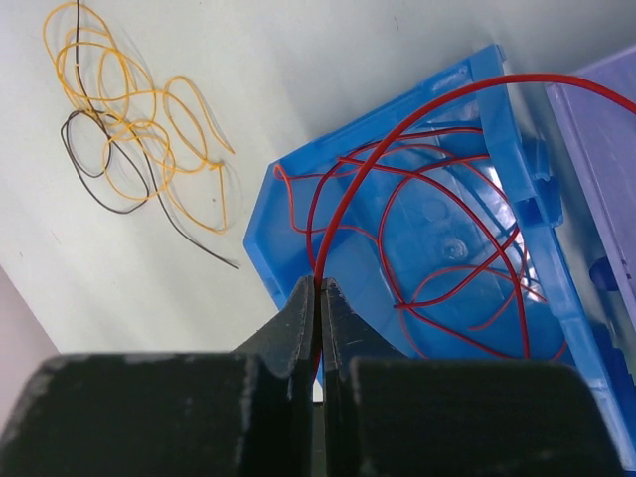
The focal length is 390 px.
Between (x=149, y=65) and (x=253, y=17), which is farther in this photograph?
(x=149, y=65)

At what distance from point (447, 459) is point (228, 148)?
34.4 cm

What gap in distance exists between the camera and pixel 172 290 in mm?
475

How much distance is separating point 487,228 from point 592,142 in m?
0.078

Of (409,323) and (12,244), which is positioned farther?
(12,244)

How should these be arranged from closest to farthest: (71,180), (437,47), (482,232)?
1. (437,47)
2. (482,232)
3. (71,180)

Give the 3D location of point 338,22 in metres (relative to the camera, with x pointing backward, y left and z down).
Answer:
(-0.260, -0.011, -0.148)

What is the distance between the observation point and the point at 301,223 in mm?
255

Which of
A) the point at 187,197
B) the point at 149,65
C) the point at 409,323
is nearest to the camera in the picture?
the point at 409,323

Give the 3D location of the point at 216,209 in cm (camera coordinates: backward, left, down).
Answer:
(-38.5, 10.5, -3.2)

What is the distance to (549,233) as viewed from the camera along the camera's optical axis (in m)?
0.148

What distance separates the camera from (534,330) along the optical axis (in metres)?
0.278

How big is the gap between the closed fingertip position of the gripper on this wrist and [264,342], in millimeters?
65

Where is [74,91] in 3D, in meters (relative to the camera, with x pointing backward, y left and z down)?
(-0.413, 0.267, -0.160)

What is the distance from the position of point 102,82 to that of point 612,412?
47.4 centimetres

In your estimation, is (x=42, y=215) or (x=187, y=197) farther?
(x=42, y=215)

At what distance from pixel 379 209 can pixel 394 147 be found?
0.049 m

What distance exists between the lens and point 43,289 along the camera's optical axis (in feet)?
2.141

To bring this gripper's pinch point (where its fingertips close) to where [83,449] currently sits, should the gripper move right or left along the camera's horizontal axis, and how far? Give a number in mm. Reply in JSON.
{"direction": "left", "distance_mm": 17}

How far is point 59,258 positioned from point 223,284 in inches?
12.97

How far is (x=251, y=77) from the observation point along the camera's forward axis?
0.307 m

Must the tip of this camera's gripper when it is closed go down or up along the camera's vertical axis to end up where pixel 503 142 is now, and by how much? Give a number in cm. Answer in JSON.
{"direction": "up", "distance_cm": 5.3}

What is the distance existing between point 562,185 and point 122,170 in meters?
0.418

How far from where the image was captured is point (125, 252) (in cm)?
49.1

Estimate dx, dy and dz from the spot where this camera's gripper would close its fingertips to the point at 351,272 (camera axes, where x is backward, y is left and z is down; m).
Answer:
(-0.136, -0.022, 0.006)

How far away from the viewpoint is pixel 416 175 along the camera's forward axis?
271mm

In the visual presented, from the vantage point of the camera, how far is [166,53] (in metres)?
0.337
